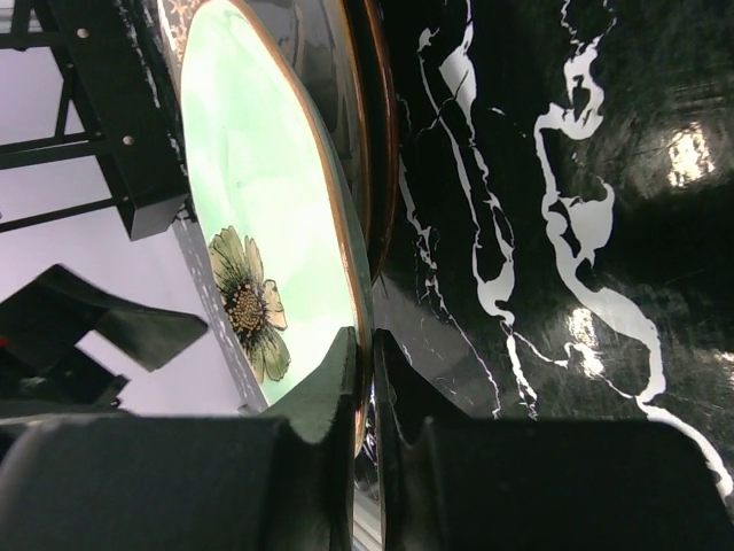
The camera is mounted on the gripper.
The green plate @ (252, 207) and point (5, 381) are 202mm apart.
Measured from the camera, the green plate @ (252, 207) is 226mm away.
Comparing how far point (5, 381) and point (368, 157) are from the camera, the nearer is point (368, 157).
